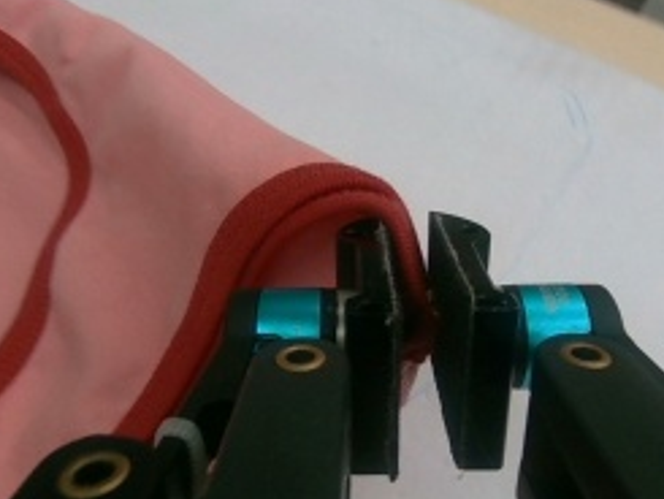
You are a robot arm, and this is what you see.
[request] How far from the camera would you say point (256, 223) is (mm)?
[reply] Around 114 millimetres.
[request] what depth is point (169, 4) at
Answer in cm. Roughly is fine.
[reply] Approximately 28 centimetres.
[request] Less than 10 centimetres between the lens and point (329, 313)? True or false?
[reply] true
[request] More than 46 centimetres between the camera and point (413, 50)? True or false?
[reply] false
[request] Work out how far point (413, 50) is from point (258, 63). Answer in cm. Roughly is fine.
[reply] 7 centimetres
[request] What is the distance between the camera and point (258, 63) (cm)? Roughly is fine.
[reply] Point (258, 63) sits about 26 centimetres away.
